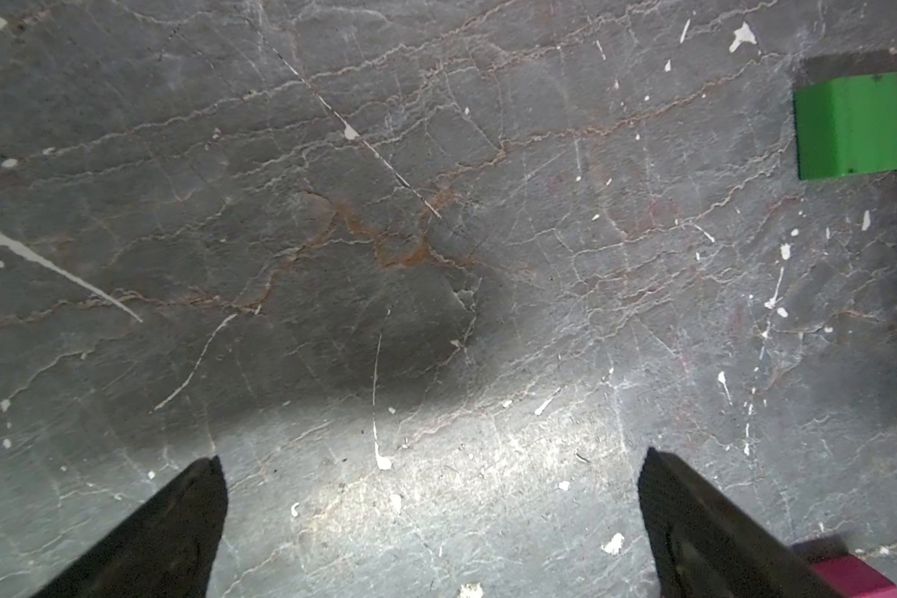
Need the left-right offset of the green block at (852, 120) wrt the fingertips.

My estimate is 5.4 inches right.

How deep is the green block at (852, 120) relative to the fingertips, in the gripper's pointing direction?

Roughly 3.2 inches ahead of the tips.

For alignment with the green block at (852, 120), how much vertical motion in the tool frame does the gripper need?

Around 2.2 inches up, I think.

